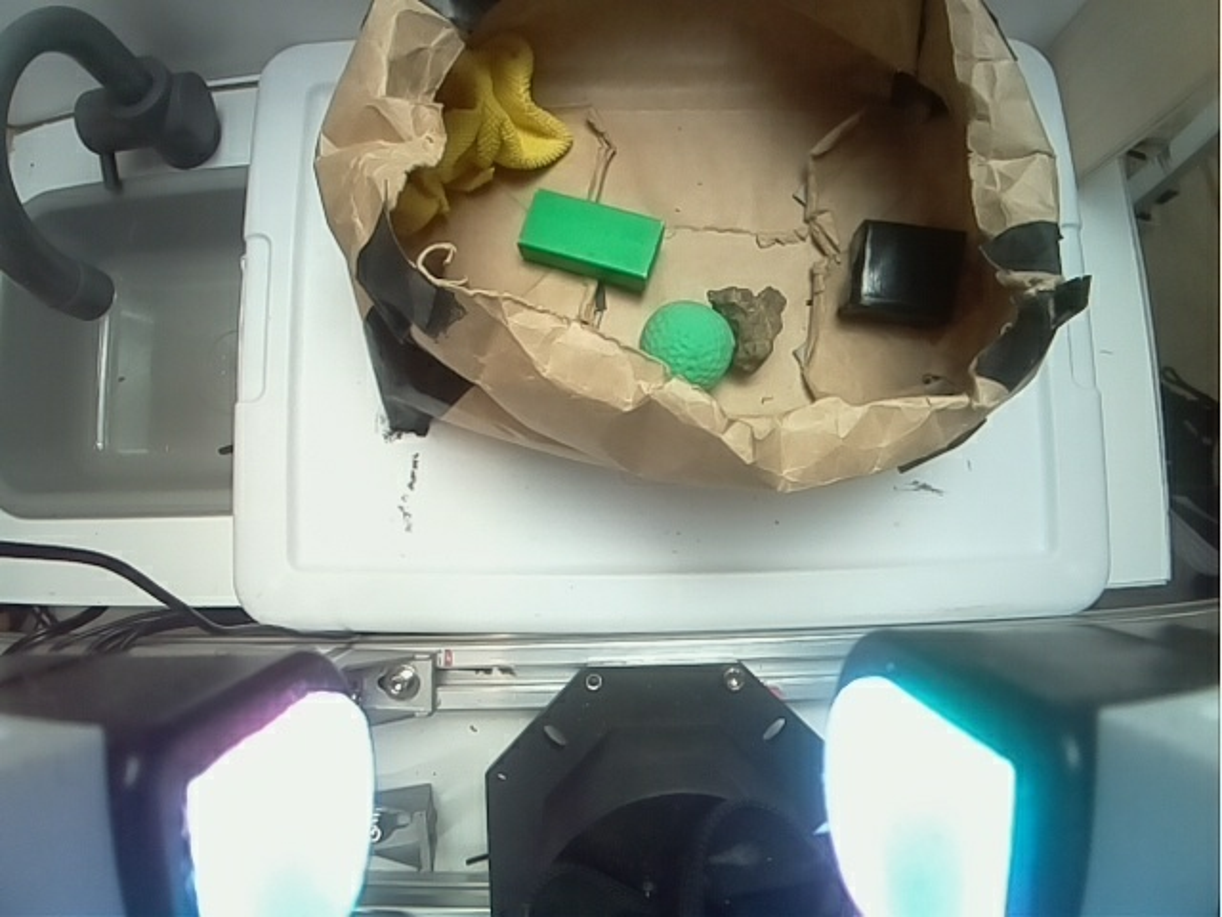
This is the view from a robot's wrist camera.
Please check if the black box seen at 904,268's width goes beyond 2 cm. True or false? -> true
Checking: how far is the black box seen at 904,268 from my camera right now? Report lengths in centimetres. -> 27.0 cm
